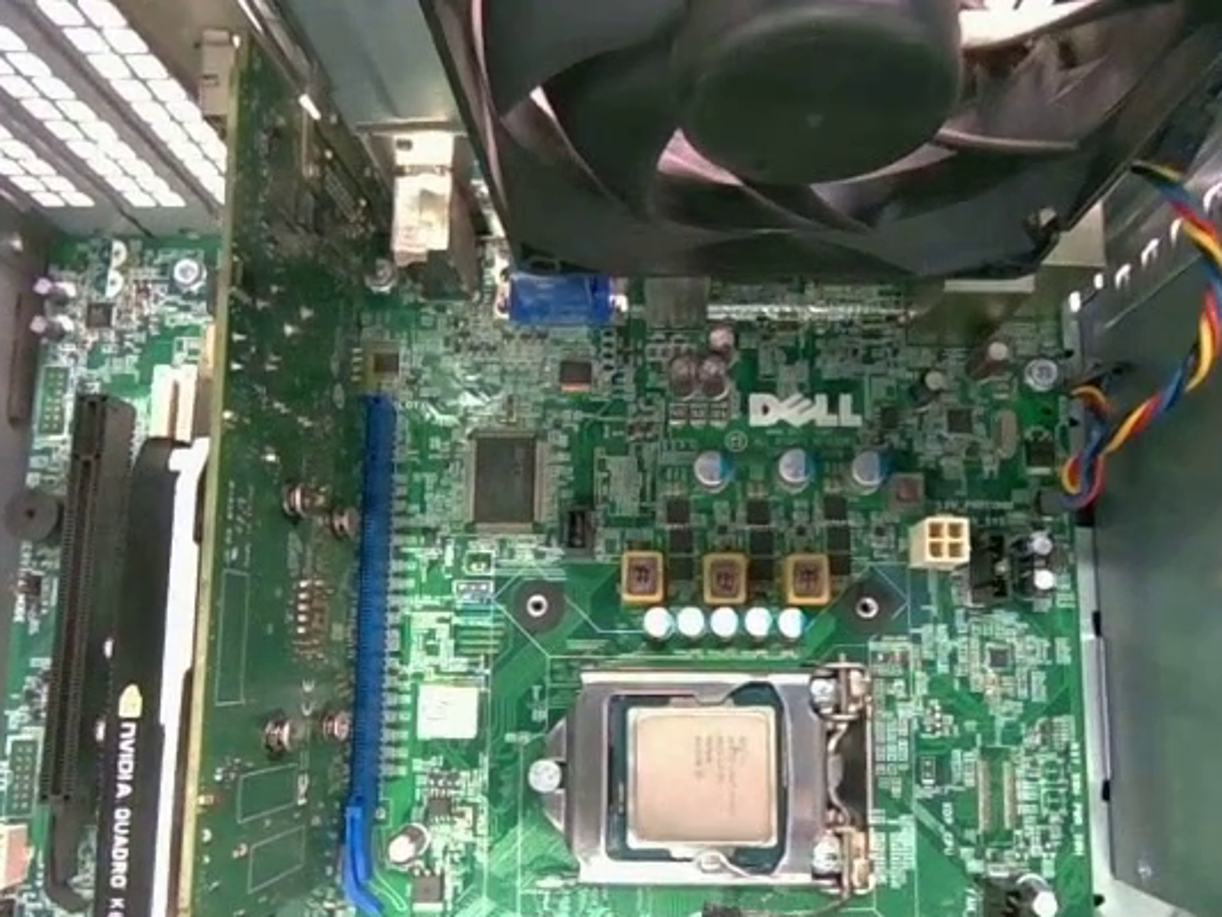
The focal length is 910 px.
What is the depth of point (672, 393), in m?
0.21
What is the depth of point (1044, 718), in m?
0.21
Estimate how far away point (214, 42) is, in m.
0.15
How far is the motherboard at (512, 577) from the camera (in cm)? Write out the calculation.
Real size ~ 24.2 cm
Edge pixels: (19, 577), (1074, 577)
Apparent size = 1074 - 19 = 1055 px
Depth = focal length * real size / apparent size = 910 * 24.2 / 1055 = 20.9 cm
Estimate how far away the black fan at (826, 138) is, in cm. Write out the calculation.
Real size ~ 9.2 cm
Edge pixels: (475, 138), (1147, 138)
Apparent size = 1147 - 475 = 672 px
Depth = focal length * real size / apparent size = 910 * 9.2 / 672 = 12.5 cm
